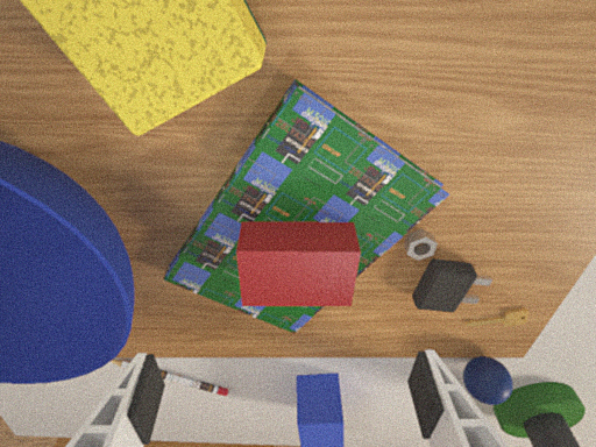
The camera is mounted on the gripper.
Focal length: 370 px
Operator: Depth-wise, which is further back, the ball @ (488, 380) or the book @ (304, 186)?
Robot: the ball
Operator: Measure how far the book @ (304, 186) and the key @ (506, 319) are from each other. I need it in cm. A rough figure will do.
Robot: approximately 23 cm
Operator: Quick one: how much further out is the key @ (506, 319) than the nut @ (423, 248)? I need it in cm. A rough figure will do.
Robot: approximately 5 cm
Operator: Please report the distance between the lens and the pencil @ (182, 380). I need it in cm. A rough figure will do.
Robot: approximately 38 cm
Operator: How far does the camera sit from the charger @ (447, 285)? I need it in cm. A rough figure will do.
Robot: approximately 28 cm
